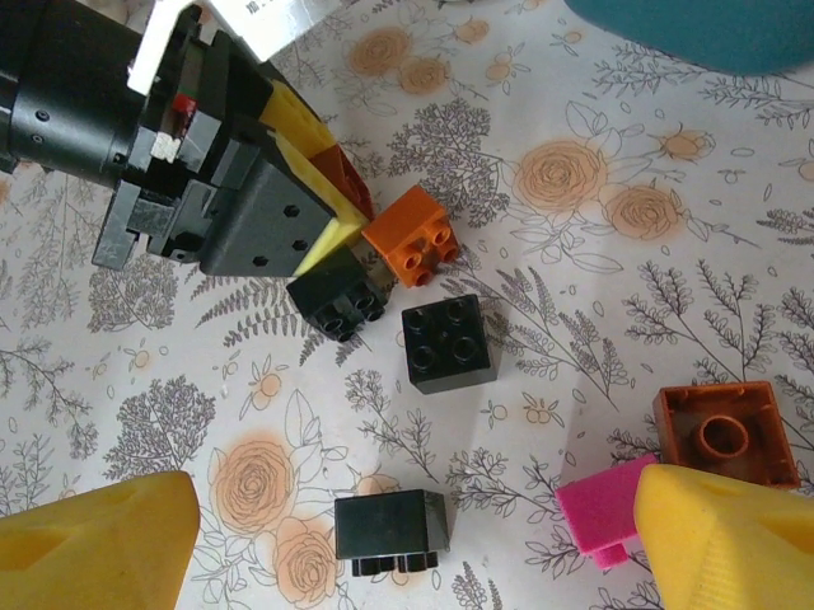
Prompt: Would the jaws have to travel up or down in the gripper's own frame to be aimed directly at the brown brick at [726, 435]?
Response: Down

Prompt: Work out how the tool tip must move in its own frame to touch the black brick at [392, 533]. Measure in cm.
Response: 0.7 centimetres left, 6.1 centimetres down, 4.3 centimetres forward

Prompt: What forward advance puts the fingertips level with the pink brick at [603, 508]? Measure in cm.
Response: 3.5 centimetres

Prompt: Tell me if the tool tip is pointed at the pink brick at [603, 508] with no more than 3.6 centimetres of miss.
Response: No

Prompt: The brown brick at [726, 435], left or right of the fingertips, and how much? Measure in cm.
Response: 9.9 centimetres right

